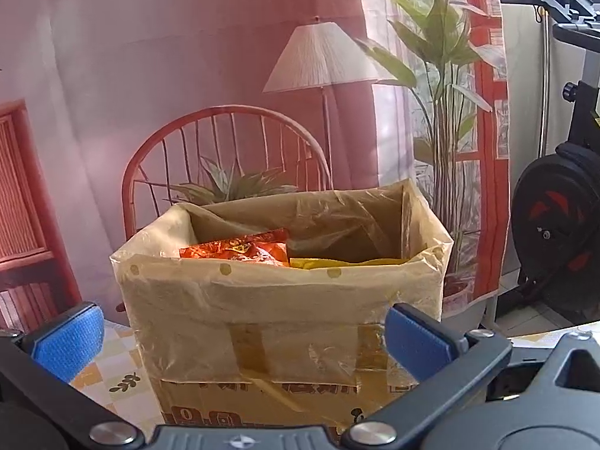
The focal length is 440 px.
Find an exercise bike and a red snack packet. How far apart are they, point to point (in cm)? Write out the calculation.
Exercise bike: pixel (576, 199), depth ≈ 96.3 cm
Red snack packet: pixel (263, 247), depth ≈ 52.4 cm
Gap in the image plane ≈ 89.7 cm
Depth gap = 96.3 − 52.4 = 43.9 cm
Total distance = √(gap in the image plane² + depth gap²) = √(89.7² + 43.9²) = 99.9 cm
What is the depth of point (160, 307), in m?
0.40
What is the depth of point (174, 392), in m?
0.43
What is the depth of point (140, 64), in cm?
73.2
